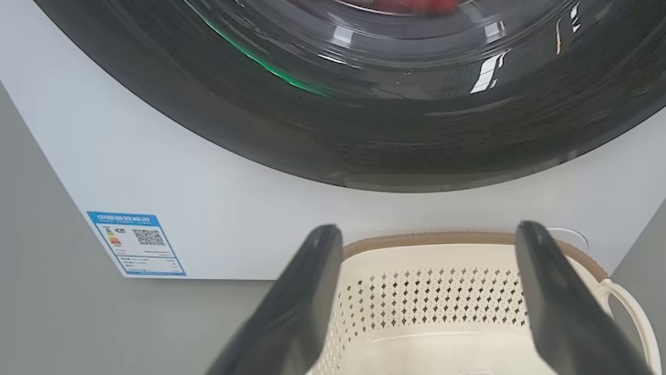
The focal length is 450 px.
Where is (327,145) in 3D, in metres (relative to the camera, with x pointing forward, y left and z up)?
(0.349, 0.004, 0.032)

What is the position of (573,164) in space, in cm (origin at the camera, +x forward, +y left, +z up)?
(38.1, -22.2, 2.0)

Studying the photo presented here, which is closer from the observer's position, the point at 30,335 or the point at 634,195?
the point at 634,195

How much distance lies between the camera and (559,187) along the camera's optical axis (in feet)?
1.327

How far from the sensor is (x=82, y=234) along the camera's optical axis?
2.131 ft

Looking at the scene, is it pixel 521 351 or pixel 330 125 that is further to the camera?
pixel 521 351

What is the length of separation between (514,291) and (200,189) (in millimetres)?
345

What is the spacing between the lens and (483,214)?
443 mm

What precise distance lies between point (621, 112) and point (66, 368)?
0.590 m

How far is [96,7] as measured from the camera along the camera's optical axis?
29.0 centimetres

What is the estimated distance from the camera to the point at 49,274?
2.009 ft

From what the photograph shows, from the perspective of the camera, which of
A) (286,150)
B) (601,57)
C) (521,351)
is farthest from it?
(521,351)

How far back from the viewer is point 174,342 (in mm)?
538

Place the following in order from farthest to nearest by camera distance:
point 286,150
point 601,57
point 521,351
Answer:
point 521,351 > point 286,150 > point 601,57

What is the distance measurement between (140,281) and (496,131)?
0.474 meters

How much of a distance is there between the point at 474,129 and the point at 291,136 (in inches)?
5.43

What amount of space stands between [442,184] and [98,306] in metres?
0.437

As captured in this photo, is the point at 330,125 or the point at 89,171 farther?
the point at 89,171

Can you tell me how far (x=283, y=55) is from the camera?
0.324m

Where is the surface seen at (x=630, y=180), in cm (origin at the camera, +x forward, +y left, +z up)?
(38.9, -28.8, 0.5)

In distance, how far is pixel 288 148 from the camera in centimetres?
35.3

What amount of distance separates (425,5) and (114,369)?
48.4 centimetres

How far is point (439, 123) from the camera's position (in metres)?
0.325
